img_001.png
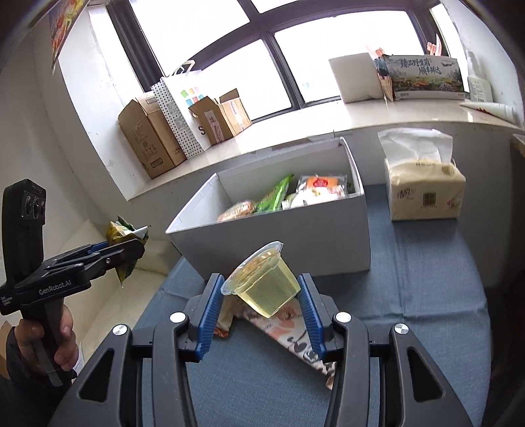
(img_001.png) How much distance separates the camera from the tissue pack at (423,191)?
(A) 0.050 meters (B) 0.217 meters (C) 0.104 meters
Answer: B
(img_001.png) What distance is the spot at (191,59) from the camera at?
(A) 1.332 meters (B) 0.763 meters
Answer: B
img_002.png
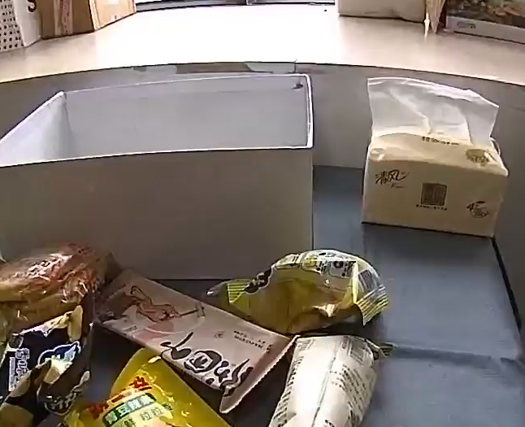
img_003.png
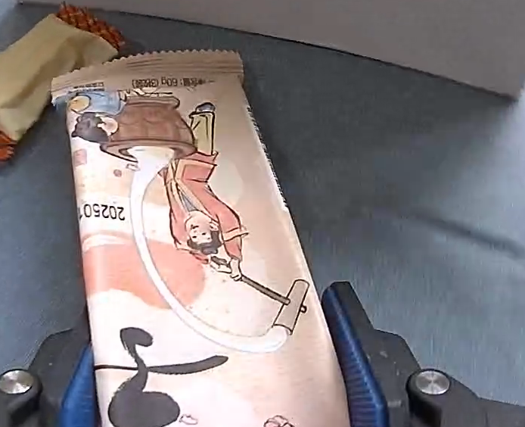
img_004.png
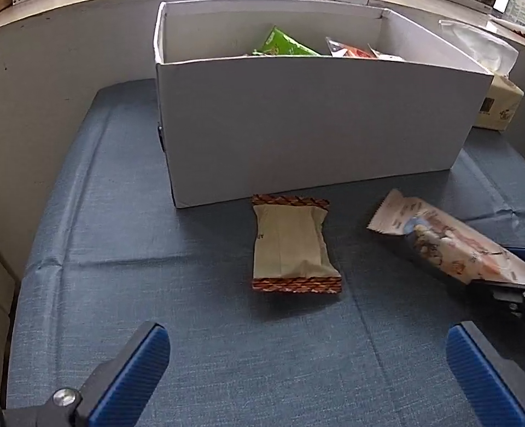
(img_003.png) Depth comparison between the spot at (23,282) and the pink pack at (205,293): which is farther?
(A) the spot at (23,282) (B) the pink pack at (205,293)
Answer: A
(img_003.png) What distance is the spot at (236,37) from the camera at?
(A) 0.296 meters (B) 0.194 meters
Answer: B
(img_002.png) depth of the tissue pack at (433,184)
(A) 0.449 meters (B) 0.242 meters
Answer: A
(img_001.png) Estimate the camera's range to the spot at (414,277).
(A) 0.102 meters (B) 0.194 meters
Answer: B
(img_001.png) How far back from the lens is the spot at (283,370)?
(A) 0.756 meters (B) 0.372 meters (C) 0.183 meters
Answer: C
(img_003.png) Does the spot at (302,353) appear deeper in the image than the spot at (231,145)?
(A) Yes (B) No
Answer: B
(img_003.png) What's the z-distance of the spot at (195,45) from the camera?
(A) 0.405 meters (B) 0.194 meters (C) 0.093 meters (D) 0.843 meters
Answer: B
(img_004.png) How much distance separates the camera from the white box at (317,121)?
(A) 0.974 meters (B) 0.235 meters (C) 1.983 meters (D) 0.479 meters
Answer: B
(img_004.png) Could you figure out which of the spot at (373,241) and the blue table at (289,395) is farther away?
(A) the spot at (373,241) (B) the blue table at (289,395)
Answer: A
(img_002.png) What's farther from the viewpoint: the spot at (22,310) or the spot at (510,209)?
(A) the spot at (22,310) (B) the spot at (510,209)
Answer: B
